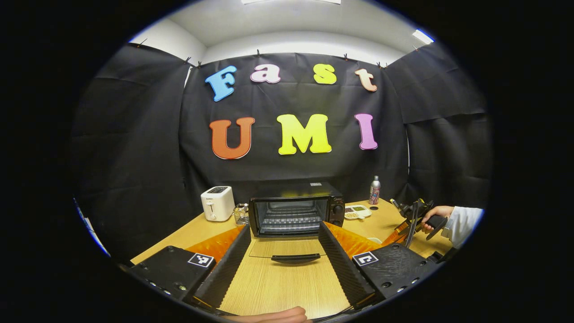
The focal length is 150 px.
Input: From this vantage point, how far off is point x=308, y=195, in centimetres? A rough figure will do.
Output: Approximately 47 cm.
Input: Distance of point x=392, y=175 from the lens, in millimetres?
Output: That's 858 mm.
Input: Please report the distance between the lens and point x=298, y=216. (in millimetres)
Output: 591 mm from the camera.
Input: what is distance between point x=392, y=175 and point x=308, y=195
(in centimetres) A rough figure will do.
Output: 83 cm
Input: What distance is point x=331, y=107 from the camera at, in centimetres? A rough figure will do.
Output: Roughly 88 cm from the viewpoint.
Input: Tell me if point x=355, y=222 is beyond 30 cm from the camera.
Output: yes
